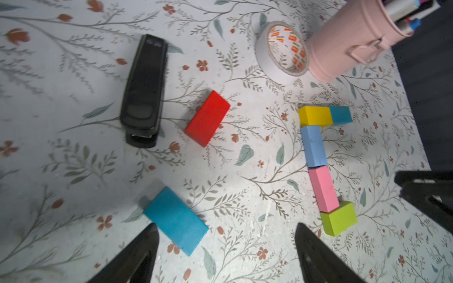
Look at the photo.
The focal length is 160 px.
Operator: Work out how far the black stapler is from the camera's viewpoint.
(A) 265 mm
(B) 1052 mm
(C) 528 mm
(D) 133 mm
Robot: (D) 133 mm
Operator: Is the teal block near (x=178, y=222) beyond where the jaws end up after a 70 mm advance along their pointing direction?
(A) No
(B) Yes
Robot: (A) No
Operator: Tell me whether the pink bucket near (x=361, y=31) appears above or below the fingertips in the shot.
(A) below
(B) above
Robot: (B) above
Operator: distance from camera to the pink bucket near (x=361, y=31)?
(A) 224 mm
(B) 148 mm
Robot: (A) 224 mm
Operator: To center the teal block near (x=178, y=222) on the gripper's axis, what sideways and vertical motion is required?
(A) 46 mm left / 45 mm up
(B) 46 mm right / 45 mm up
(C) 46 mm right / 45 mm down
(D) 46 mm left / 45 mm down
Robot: (D) 46 mm left / 45 mm down
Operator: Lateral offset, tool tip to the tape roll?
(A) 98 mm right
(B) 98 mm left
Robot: (A) 98 mm right
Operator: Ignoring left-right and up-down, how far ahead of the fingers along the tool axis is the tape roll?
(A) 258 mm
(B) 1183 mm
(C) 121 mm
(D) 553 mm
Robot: (A) 258 mm
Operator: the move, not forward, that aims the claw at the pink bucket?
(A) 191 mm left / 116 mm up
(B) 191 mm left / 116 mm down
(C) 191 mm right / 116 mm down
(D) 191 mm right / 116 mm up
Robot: (D) 191 mm right / 116 mm up
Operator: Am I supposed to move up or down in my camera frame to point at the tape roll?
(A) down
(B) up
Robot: (B) up
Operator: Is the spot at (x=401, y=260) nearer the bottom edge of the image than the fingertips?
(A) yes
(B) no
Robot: (A) yes
